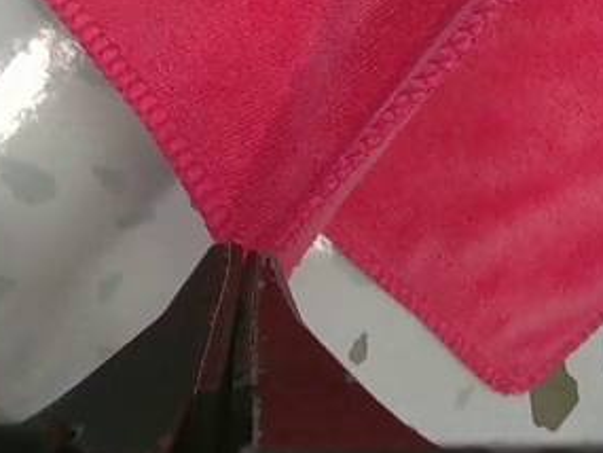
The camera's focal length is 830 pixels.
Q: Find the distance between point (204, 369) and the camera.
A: 92 mm
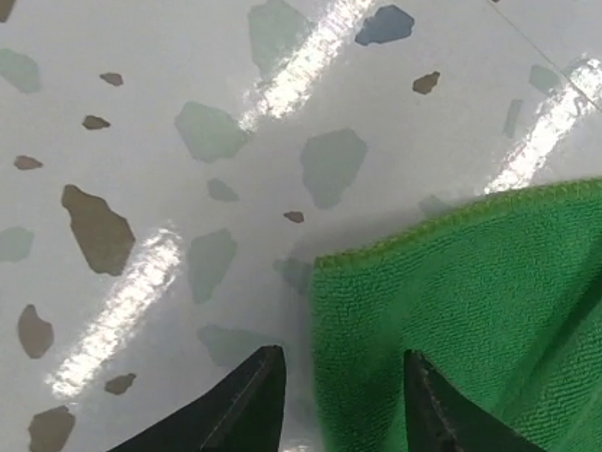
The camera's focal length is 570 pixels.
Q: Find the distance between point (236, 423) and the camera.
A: 94 mm
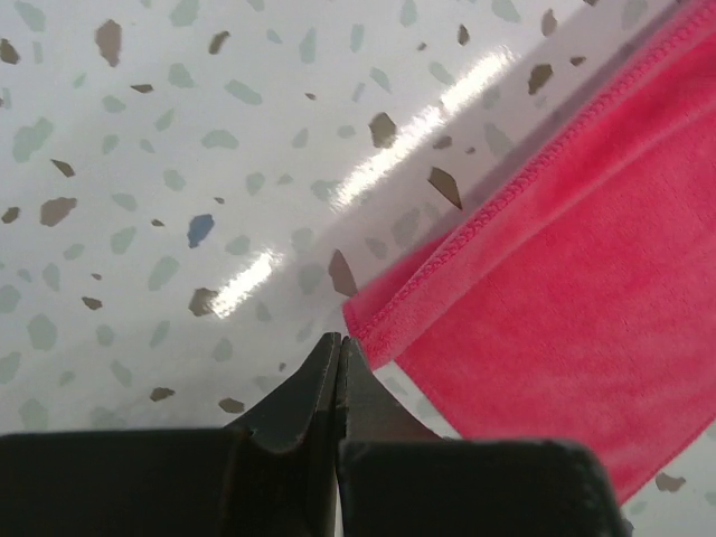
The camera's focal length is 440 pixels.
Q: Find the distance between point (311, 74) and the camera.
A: 227 mm
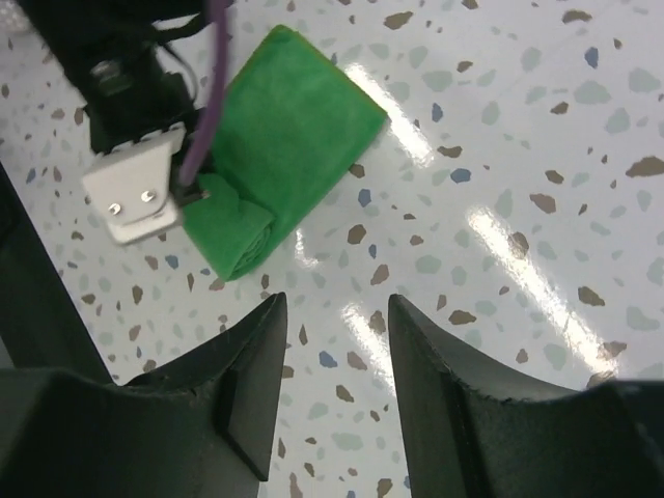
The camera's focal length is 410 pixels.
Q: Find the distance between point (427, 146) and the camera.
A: 339 mm
